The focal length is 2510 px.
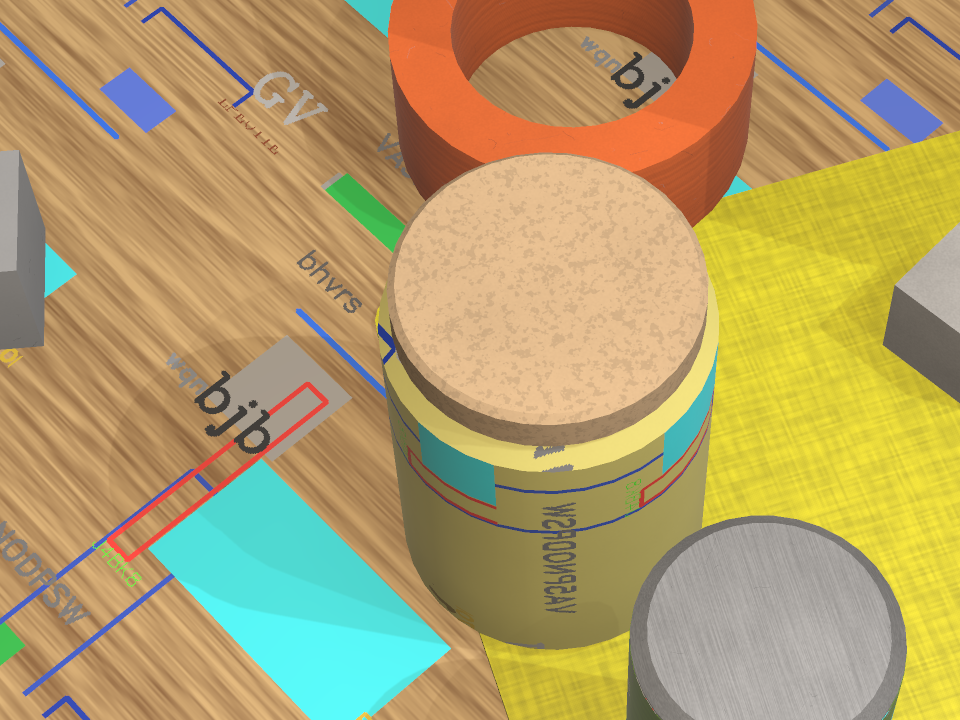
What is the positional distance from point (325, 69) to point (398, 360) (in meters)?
0.224

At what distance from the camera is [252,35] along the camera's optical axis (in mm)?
850

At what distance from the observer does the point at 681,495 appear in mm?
676

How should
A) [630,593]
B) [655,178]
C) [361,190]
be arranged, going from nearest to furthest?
[630,593]
[655,178]
[361,190]

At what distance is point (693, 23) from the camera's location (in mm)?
783

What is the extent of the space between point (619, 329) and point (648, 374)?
0.048 ft

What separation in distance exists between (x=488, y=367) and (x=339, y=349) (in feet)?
0.561

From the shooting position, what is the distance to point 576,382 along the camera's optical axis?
0.618 metres

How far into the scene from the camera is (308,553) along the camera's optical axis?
0.750 m

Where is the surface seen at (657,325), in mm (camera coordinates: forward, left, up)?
(625, -44, 9)

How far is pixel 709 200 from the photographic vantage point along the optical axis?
79.7cm

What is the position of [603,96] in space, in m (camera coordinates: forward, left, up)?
(0.831, -0.041, 0.087)

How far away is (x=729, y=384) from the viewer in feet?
2.531

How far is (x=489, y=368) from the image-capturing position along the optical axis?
2.037ft

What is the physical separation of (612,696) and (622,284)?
0.479ft

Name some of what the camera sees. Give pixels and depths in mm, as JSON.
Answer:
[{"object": "jar", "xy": [548, 393], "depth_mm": 617}]

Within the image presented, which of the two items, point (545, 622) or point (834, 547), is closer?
point (834, 547)

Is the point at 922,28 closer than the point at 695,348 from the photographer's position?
No
